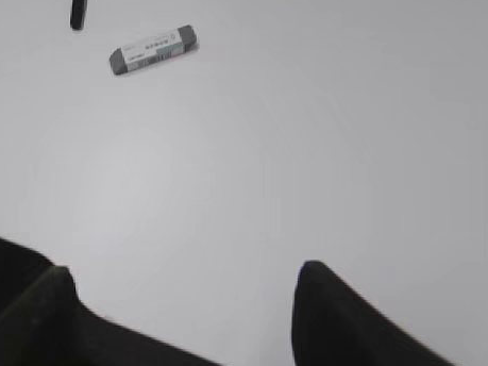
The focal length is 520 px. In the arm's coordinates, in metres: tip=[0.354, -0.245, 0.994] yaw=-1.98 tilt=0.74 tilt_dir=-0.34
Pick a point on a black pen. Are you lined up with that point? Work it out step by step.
Black pen: pixel (79, 12)
Where the gripper would land if lowered straight down: (203, 342)
Offset right in the image ≈ -0.089 m
Offset up in the image ≈ 0.238 m
Image right, in the arm's axes = (cos(yaw), sin(yaw)) = (cos(-1.98), sin(-1.98)) = (-0.398, -0.917)
Image up, in the arm's axes = (-sin(yaw), cos(yaw)) = (0.917, -0.398)
Move = offset right × image right + offset up × image up = -0.089 × (-0.398, -0.917) + 0.238 × (0.917, -0.398) = (0.254, -0.013) m
Goal = tip + move = (0.354, -0.245) + (0.254, -0.013) = (0.608, -0.258) m
Length of the move = √(0.254² + (-0.013)²) = 0.254 m
Lined up (within 0.02 m)? 0.254 ≥ 0.02, so no
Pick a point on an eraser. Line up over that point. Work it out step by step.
Eraser: pixel (135, 55)
Where the gripper would land if lowered straight down: (203, 342)
Offset right in the image ≈ -0.045 m
Offset up in the image ≈ 0.196 m
Image right, in the arm's axes = (cos(yaw), sin(yaw)) = (cos(-1.98), sin(-1.98)) = (-0.398, -0.917)
Image up, in the arm's axes = (-sin(yaw), cos(yaw)) = (0.917, -0.398)
Move = offset right × image right + offset up × image up = -0.045 × (-0.398, -0.917) + 0.196 × (0.917, -0.398) = (0.198, -0.037) m
Goal = tip + move = (0.354, -0.245) + (0.198, -0.037) = (0.552, -0.282) m
Length of the move = √(0.198² + (-0.037)²) = 0.201 m
Lined up before moving (within 0.02 m)? 0.201 ≥ 0.02, so no
